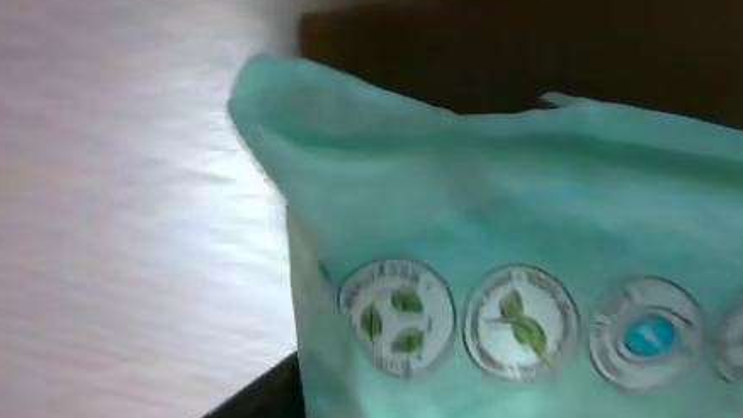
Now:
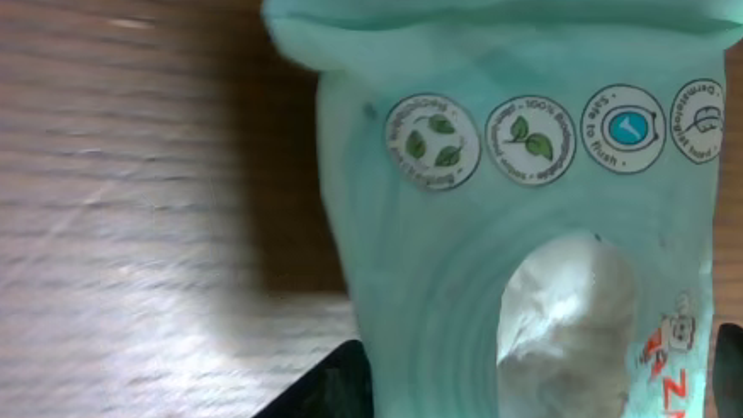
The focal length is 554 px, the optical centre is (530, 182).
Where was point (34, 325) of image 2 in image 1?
[101, 261]
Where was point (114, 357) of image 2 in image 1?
[168, 311]
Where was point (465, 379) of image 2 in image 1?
out of view
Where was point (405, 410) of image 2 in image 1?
out of view
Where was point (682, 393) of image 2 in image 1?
out of view
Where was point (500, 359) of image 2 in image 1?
out of view
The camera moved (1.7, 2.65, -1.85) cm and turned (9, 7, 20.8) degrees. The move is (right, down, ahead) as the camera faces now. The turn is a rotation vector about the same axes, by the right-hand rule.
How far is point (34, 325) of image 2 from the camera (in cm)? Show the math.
In image 1: (101, 261)
Lens distortion: small
With the camera's turn undone = (101, 261) rotated by (-9, -7, -20.8) degrees = (35, 556)
Disparity in y = 556 - 325 = 231 px
Pixels from centre = 556 - 182 = 374 px
Depth = (focal length × move down - pixels from centre × move ahead) / disparity = (554 × 2.65 - 374 × (-1.85)) / 231 = (1468.1 - (-691.9)) / 231 = 2160 / 231 = 9.4 cm
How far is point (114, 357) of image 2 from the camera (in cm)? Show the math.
In image 1: (168, 311)
Lens distortion: small
With the camera's turn undone = (168, 311) rotated by (-9, -7, -20.8) degrees = (133, 580)
Disparity in y = 580 - 357 = 223 px
Pixels from centre = 580 - 182 = 398 px
Depth = (focal length × move down - pixels from centre × move ahead) / disparity = (554 × 2.65 - 398 × (-1.85)) / 223 = (1468.1 - (-736.3)) / 223 = 2204.4 / 223 = 9.9 cm
